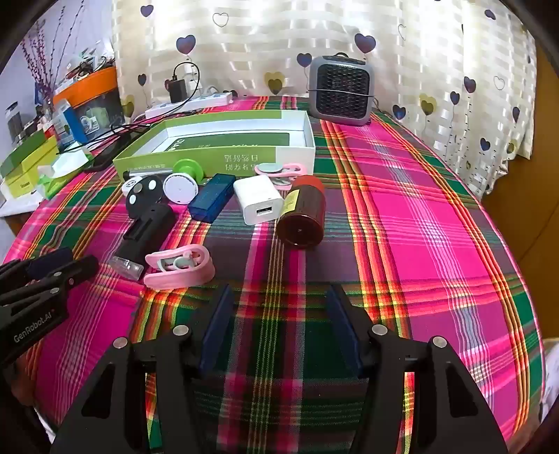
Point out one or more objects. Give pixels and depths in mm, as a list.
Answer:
- pink clip (180, 267): 128 mm
- open box (217, 154): 193 mm

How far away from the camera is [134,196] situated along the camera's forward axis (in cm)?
17.5

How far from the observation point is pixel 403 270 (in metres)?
0.13

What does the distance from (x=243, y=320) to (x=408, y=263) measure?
0.12 m

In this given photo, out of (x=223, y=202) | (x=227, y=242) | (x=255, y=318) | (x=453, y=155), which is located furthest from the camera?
(x=453, y=155)

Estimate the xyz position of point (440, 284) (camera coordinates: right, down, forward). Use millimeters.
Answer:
(122, 37, 124)

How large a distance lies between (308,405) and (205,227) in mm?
143

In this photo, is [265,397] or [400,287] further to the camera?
[400,287]

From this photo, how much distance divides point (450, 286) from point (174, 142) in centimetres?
39.1

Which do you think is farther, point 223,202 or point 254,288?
point 223,202

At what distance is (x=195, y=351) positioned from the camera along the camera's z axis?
0.215ft

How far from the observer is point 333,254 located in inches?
5.77

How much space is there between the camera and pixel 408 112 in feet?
1.63

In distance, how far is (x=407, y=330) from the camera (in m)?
0.10

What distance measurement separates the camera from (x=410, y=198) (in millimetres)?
194

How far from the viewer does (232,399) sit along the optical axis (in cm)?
8.2

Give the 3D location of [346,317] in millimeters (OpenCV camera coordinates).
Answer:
(29, 36, 83)

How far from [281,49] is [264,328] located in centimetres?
63.9
